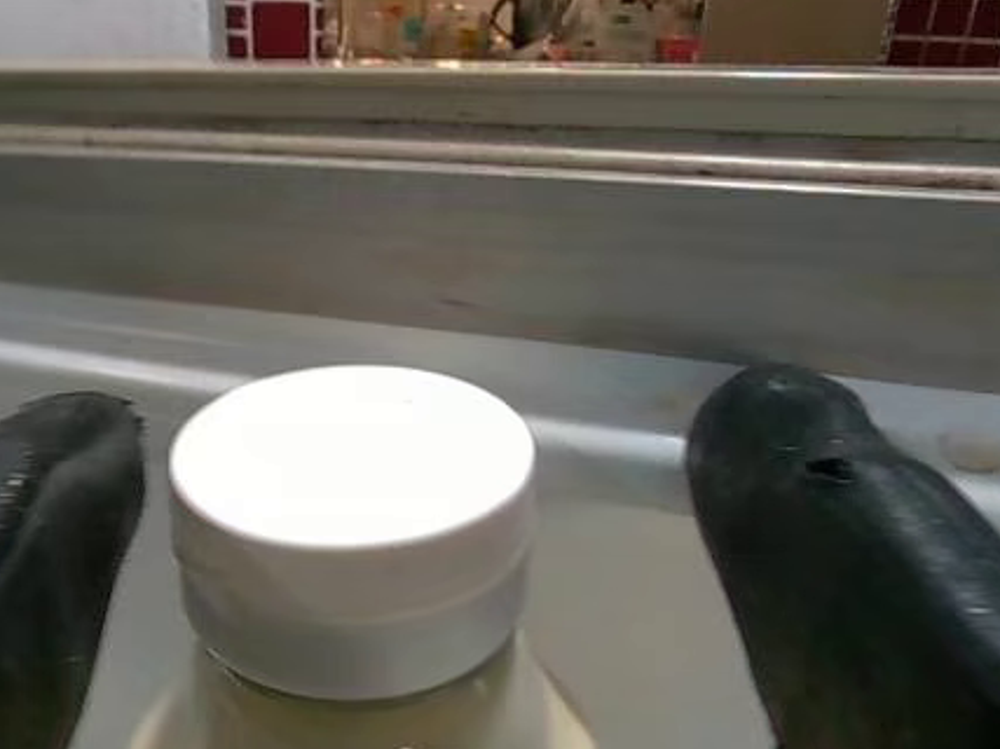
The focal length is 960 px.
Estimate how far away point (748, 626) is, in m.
0.085
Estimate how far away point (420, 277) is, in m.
0.128
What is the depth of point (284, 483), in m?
0.084
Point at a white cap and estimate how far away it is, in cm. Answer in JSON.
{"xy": [352, 502], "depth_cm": 8.3}
